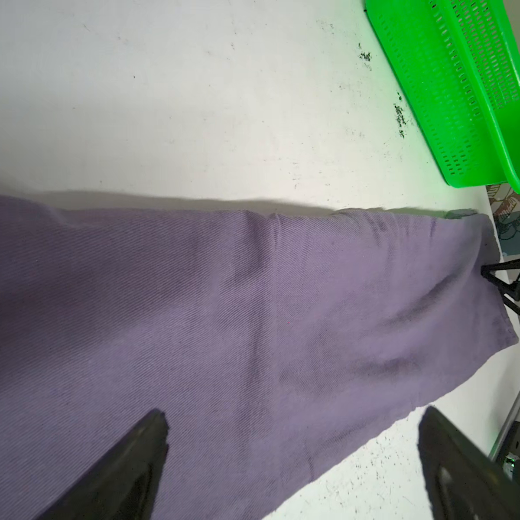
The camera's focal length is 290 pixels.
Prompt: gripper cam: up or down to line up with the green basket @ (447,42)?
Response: up

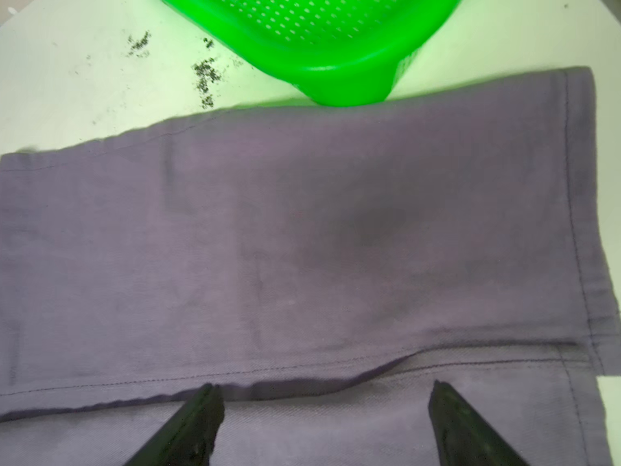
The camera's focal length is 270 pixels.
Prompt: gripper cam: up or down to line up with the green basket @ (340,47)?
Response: up

